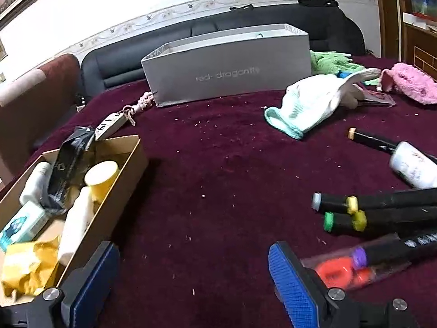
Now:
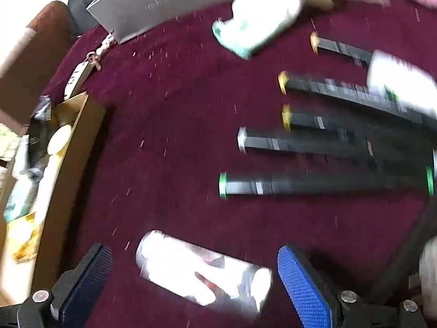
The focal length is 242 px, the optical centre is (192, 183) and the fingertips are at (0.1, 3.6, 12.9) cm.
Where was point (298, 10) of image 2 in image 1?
[335, 105]
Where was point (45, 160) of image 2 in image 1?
[69, 191]
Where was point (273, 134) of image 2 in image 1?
[345, 197]
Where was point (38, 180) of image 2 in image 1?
[54, 210]
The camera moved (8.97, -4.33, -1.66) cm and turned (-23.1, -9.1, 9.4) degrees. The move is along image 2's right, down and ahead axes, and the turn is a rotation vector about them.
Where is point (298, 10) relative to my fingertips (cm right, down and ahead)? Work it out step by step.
Same point in image 1: (335, 105)
Lens distortion: too large to triangulate
Depth: about 18.4 cm
Right of the camera: about 10.9 cm
Down from the camera: about -17.7 cm
From the fingertips = (right, down, depth) - fingertips = (10.9, -17.7, 18.4) - (0.1, 3.6, 12.9) = (10.8, -21.3, 5.5) cm
Between the fingers? no
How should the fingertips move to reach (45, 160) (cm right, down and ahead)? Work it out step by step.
Same point in image 1: (69, 191)
Lens distortion: too large to triangulate
Depth: about 28.3 cm
Right of the camera: about -19.9 cm
Down from the camera: about -3.1 cm
From the fingertips = (right, down, depth) - fingertips = (-19.9, -3.1, 28.3) - (0.1, 3.6, 12.9) = (-20.0, -6.7, 15.4) cm
Between the fingers? no
